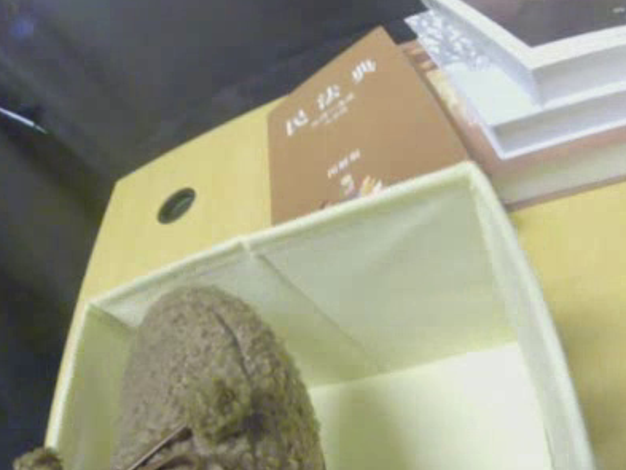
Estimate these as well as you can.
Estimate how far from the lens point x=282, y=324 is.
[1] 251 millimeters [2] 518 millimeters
[1] 251 millimeters
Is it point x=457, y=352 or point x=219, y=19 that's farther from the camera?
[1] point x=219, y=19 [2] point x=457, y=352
[1] point x=219, y=19
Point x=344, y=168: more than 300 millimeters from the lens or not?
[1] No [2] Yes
[2] Yes
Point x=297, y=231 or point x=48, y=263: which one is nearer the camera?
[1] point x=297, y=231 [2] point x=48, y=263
[1] point x=297, y=231
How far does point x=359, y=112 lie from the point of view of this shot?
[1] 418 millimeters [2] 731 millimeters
[1] 418 millimeters
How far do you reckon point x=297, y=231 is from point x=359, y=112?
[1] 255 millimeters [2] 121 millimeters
[1] 255 millimeters
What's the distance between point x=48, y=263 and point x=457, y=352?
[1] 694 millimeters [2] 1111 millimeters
[1] 694 millimeters
